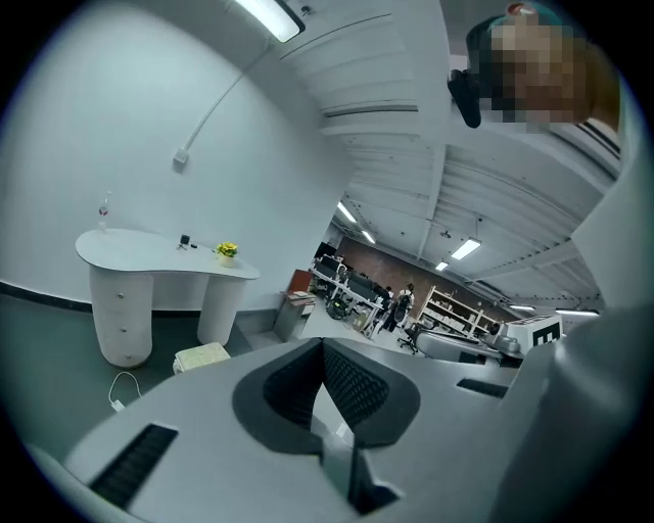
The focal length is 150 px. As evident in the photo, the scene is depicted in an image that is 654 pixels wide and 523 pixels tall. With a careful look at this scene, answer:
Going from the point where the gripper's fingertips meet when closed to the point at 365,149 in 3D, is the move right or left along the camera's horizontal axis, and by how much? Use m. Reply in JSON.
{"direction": "right", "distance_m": 0.546}

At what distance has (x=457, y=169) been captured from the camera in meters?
1.282

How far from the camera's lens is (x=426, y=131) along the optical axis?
89.1cm

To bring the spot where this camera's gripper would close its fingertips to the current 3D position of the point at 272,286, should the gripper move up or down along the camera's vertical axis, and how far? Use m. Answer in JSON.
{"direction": "down", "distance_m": 0.297}

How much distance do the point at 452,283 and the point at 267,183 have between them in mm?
6331

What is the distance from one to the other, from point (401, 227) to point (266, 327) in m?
4.045

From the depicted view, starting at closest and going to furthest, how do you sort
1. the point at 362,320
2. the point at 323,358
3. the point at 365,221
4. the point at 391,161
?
the point at 323,358, the point at 391,161, the point at 362,320, the point at 365,221

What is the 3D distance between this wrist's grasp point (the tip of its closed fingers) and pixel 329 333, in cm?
304.7

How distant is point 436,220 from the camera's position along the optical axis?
240.3 centimetres

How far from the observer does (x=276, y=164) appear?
1322 mm

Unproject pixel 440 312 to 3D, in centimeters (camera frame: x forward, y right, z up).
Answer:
(460.5, 414.8, -187.6)

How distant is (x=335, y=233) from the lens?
5.242 m

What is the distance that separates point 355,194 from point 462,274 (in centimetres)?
481.8

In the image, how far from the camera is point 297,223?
1.867 m

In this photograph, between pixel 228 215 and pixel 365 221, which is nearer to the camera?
pixel 228 215

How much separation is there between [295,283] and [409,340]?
12.282ft

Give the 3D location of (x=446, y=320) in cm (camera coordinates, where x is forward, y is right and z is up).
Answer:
(432.6, 418.2, -209.4)

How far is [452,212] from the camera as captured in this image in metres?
2.065

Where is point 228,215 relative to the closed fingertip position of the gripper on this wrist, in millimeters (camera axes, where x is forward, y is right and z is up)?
(1071, -839, 440)

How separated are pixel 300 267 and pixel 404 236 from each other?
3.662 meters

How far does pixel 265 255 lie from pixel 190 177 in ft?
3.446

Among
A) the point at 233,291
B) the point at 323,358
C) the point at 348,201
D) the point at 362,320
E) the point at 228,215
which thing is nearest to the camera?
the point at 323,358

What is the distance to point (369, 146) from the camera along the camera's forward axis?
5.651 ft

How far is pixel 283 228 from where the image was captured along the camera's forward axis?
1723 millimetres

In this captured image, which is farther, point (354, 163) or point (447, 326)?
point (447, 326)

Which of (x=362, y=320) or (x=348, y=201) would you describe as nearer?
(x=362, y=320)

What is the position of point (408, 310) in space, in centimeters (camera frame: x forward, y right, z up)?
(436.1, 260.7, -157.7)
